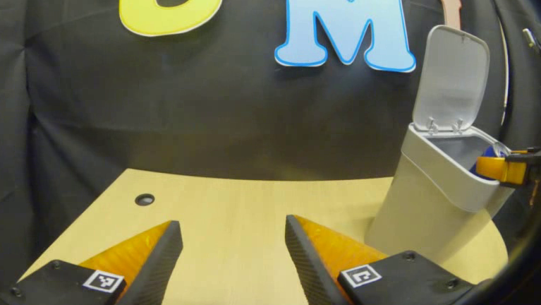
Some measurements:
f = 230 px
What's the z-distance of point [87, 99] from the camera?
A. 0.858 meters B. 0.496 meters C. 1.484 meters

B

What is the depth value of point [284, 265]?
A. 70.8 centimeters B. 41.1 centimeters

B

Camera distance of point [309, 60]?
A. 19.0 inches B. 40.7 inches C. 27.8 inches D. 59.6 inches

A

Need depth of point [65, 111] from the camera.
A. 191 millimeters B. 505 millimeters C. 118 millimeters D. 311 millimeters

B

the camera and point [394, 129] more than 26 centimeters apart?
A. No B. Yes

B

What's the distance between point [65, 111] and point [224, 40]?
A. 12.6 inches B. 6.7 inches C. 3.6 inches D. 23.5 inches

D

